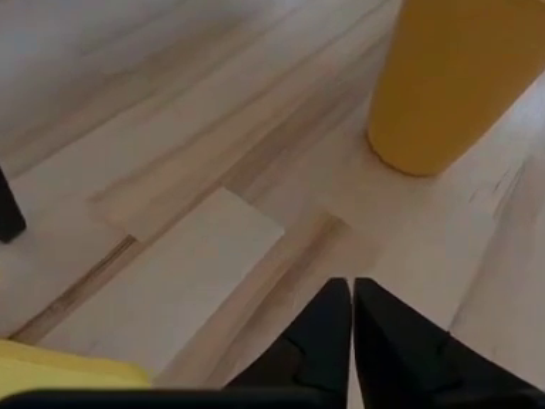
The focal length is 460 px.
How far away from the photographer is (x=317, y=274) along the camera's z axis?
8.76 inches

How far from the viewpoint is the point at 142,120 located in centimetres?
26.3

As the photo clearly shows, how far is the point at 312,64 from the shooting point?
0.321m

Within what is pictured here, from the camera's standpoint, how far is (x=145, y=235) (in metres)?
0.220

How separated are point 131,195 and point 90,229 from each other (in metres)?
0.026

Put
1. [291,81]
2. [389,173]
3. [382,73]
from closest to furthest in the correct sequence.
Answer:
1. [382,73]
2. [389,173]
3. [291,81]

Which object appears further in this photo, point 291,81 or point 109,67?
point 291,81

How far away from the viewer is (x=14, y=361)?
0.532 feet

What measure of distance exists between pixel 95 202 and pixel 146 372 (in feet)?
0.286

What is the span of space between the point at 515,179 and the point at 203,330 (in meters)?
0.223

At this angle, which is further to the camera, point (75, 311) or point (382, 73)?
point (382, 73)

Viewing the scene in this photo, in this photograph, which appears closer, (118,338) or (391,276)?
(118,338)

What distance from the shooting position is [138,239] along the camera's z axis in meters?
0.218

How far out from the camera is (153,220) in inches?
8.88

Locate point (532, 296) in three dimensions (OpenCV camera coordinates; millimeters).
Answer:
(142, 50, 237)

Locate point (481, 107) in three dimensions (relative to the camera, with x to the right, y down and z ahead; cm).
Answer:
(10.4, -4.8, 22.1)

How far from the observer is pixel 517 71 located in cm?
19.8

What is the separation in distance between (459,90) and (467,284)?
100 mm

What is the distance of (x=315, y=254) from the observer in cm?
22.9

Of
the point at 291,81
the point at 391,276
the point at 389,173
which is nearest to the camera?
the point at 391,276

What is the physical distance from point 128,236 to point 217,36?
167mm

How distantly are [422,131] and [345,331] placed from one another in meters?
0.191

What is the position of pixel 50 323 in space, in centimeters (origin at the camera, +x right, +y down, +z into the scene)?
(-8.8, 4.7, 18.8)
